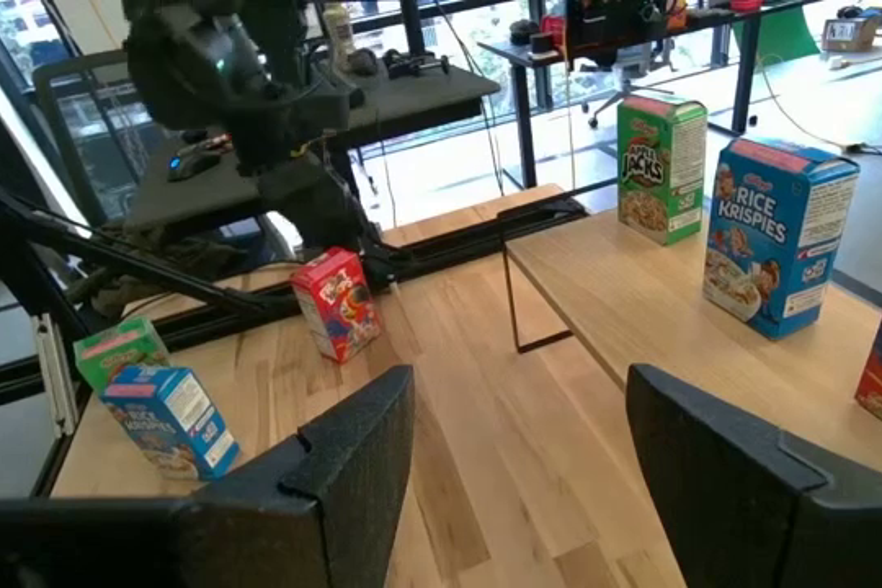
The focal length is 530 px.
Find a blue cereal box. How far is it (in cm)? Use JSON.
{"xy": [784, 185], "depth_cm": 32.2}
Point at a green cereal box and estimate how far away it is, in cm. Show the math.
Position in the image: (660, 124)
Opposite edges: (662, 95), (662, 244)
Span in the image = 244 - 95 = 149 px
Actual span ≈ 13.2 cm
Distance = focal length * actual span / span in the image = 530 * 13.2 / 149 = 47.0 cm
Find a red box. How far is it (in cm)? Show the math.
Position in the image: (330, 286)
Opposite edges: (319, 256), (355, 351)
Span in the image = sqrt((355 - 319)^2 + (351 - 256)^2) = 102 px
Actual span ≈ 12.8 cm
Distance = focal length * actual span / span in the image = 530 * 12.8 / 102 = 66.5 cm
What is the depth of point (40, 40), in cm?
284.4
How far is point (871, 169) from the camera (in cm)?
259.1
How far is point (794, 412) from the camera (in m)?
0.32
